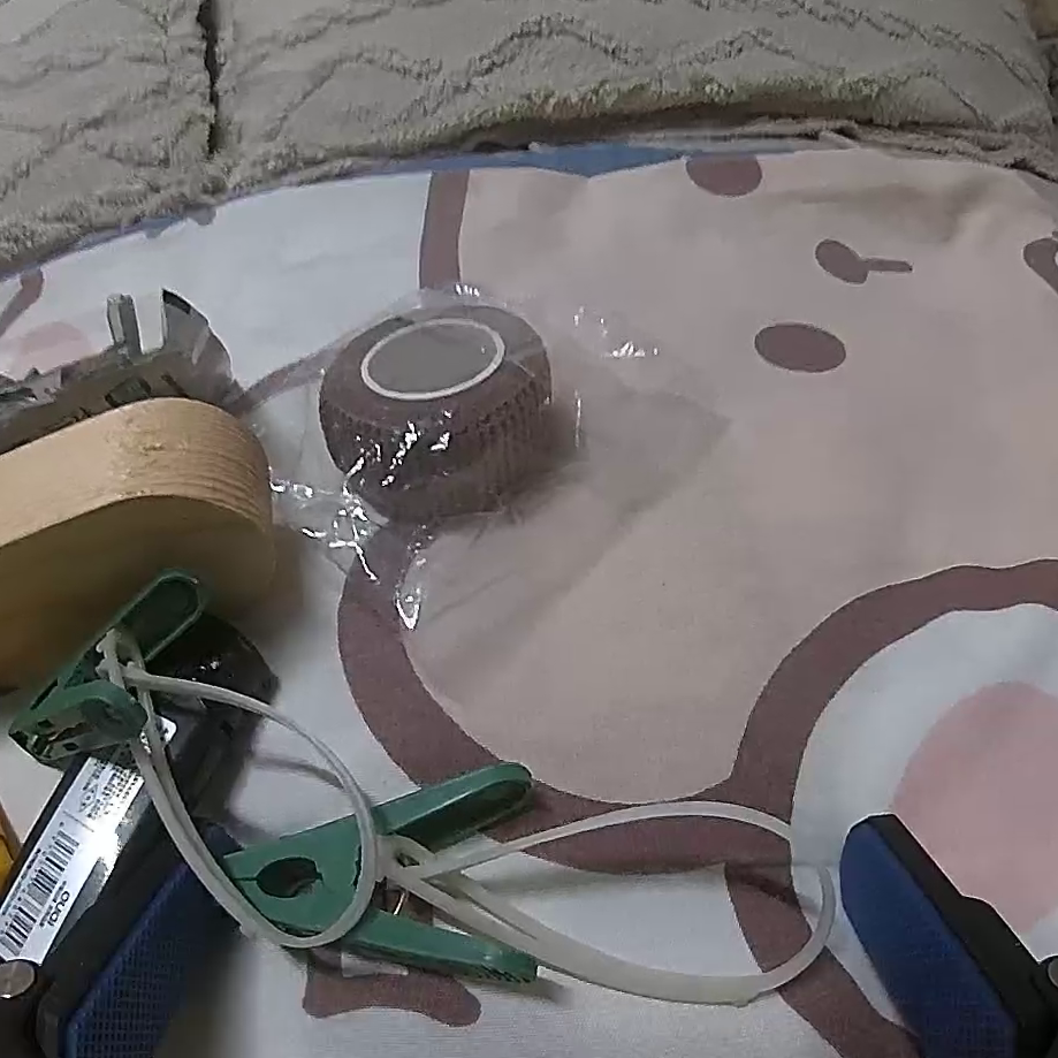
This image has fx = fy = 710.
Q1. Is the green clip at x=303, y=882 lost if only the left half of the frame is kept?
A1. No.

Q2. Counting pixel rows from the top of the image, which of the brown tape roll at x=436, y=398 or the green clip has the lower row index?
A2. The brown tape roll.

Q3. A person stands opposite the camera, facing it. Is 'reach right from the wooden block at x=8, y=564' the right advice for getting the green clip?
A3. No.

Q4. Viewed from the camera, which direction does the wooden block at x=8, y=564 move if it trades places with the brown tape roll: right or left?
A4. Right.

